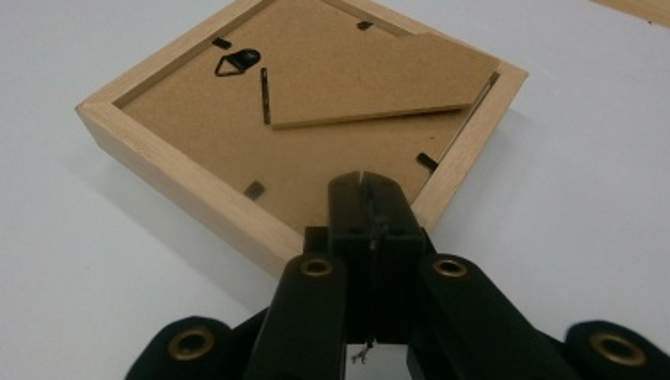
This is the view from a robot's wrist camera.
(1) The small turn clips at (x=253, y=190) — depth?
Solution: 12.2 cm
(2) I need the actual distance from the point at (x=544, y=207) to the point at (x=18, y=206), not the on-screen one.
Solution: 20.3 cm
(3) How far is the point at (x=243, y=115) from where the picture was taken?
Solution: 13.8 cm
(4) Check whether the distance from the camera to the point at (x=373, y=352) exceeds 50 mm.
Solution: yes
